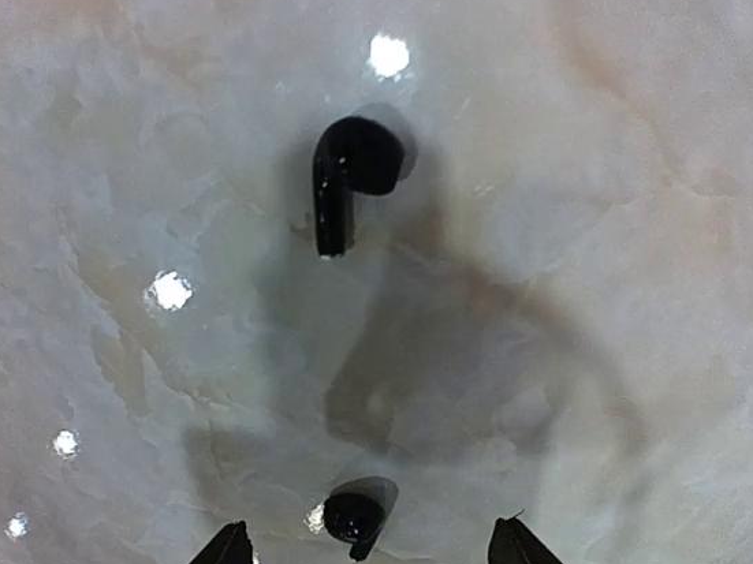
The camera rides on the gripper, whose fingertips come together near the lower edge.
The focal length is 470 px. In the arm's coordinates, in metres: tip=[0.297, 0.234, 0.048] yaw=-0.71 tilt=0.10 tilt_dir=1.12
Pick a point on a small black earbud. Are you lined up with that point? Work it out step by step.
Small black earbud: at (356, 516)
Spot straight below the gripper: (372, 454)
Error right in the picture ≈ -0.005 m
Error up in the picture ≈ -0.017 m
Picture right, in the arm's axes = (cos(yaw), sin(yaw)) = (cos(-0.71), sin(-0.71)) = (0.758, -0.652)
Picture up, in the arm's axes = (-sin(yaw), cos(yaw)) = (0.652, 0.758)
Move = error right * picture right + error up * picture up = -0.005 * (0.758, -0.652) + (-0.017) * (0.652, 0.758) = (-0.015, -0.010) m
Goal = tip + move = (0.297, 0.234) + (-0.015, -0.010) = (0.282, 0.224) m
Length of the move = sqrt((-0.015)^2 + (-0.010)^2) = 0.018 m
Lined up (within 0.02 m)? 0.018 < 0.02, so yes
